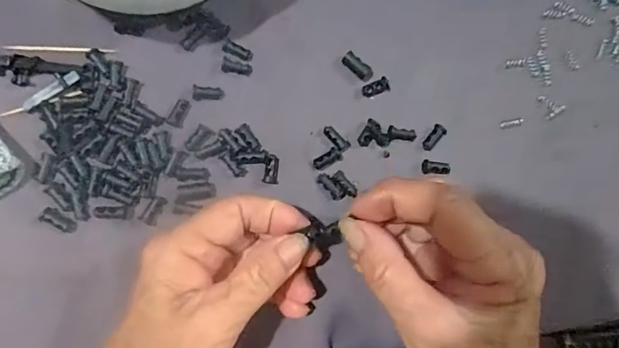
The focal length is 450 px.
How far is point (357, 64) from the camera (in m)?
0.275
